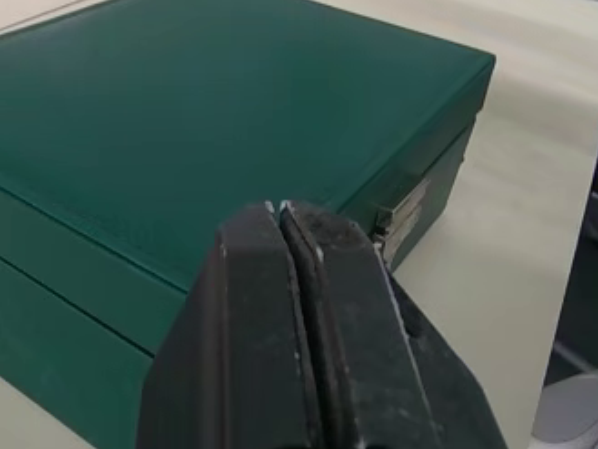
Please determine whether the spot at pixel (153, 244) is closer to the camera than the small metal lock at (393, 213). Yes.
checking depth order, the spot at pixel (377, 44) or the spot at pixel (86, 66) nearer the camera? The spot at pixel (86, 66).
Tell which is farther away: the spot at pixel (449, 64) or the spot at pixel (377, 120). My answer is the spot at pixel (449, 64).
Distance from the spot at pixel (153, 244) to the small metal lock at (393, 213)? ~4.3 inches
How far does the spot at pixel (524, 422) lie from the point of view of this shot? The camera is 11.0 inches from the spot at pixel (524, 422).
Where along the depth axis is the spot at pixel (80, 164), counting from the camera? The depth is 8.2 inches.
